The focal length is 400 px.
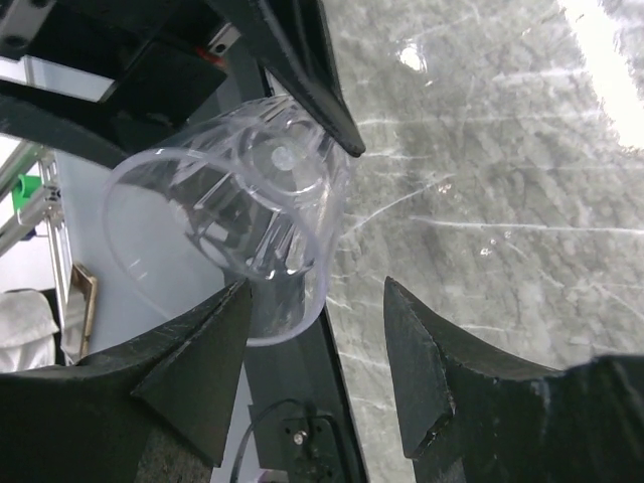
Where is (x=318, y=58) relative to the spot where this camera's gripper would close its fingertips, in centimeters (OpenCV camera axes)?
(0.0, -9.8, 2.3)

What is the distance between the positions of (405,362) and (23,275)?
1.143 meters

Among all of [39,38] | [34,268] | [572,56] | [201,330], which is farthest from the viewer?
[34,268]

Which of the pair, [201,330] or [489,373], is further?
[201,330]

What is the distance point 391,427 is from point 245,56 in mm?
396

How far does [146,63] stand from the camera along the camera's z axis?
17.6cm

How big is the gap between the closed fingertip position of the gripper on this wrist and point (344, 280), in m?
0.213

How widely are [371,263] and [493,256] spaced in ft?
0.331

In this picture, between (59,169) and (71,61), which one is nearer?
(71,61)

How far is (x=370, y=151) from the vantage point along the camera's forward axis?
0.345 m

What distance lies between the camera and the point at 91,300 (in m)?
0.634

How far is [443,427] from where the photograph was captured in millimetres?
67

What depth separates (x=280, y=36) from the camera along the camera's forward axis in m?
0.144

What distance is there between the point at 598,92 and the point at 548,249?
0.105 m

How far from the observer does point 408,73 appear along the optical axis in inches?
12.78

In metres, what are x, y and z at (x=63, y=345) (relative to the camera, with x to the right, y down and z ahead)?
(-0.474, 0.190, 0.698)

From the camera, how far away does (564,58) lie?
0.855ft

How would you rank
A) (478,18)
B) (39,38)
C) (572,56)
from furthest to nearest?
(478,18), (572,56), (39,38)

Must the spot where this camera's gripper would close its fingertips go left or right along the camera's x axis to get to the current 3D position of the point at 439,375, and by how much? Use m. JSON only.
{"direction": "right", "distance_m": 0.024}

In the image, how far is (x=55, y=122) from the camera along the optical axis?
0.159m

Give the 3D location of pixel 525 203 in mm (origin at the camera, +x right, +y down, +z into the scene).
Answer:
(137, -25, 275)

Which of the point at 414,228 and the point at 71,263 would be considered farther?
the point at 71,263

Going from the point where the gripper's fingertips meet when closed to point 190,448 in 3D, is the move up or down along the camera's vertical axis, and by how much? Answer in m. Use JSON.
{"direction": "down", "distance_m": 0.027}

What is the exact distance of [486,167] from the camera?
0.290m

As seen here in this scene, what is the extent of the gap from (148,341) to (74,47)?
0.497 ft

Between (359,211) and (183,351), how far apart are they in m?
0.280

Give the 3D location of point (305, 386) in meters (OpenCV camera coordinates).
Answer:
(-0.024, 0.143, 0.383)
